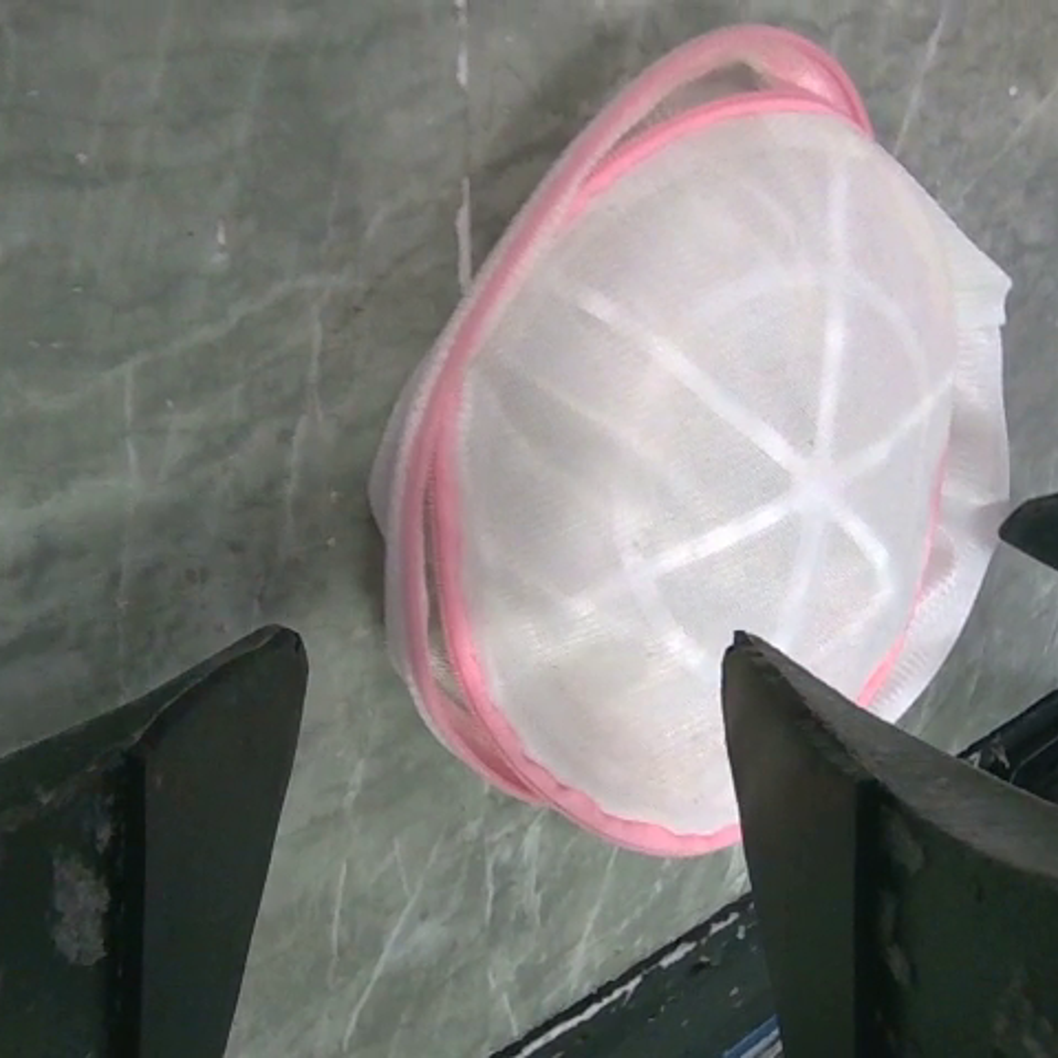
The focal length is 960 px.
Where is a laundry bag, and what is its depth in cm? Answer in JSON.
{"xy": [691, 461], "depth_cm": 18.6}
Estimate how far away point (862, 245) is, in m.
0.20
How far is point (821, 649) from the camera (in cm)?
21.4
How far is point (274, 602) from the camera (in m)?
0.18
